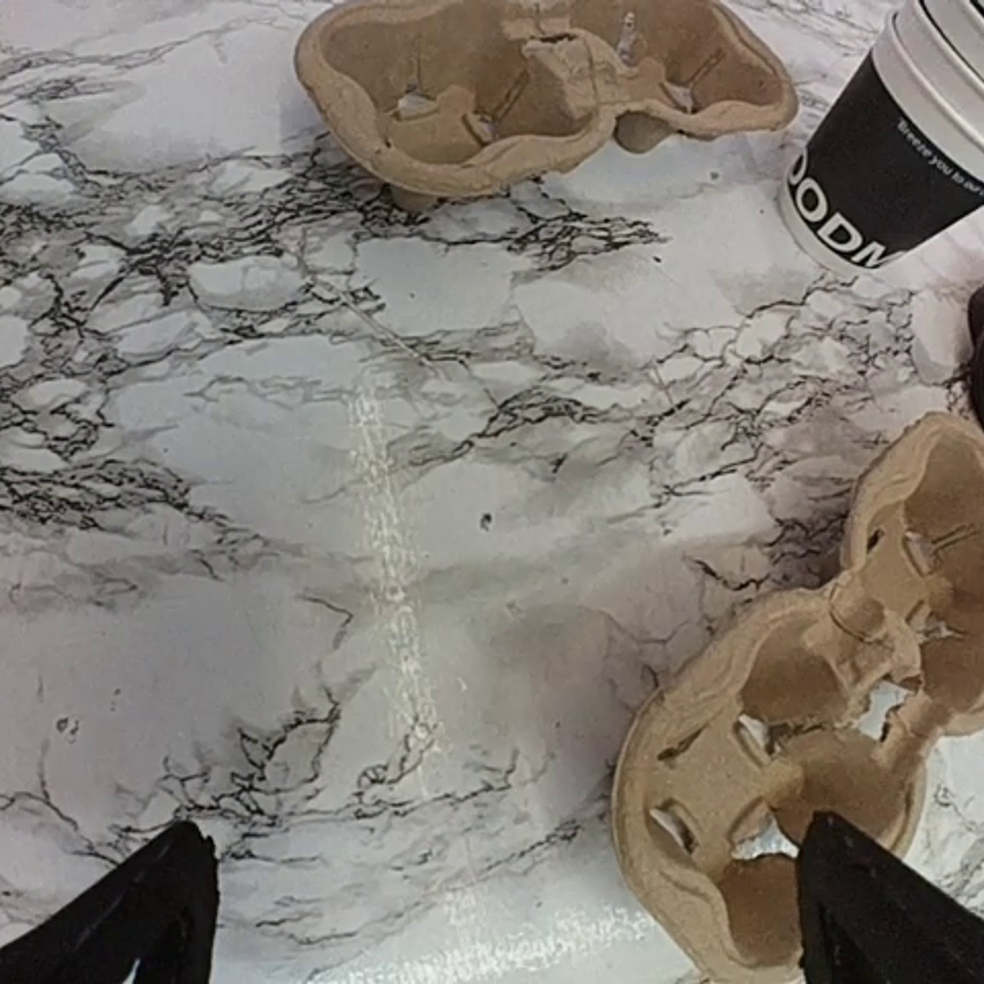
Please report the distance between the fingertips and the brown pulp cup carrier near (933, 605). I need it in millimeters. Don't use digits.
two hundred thirty-seven millimetres

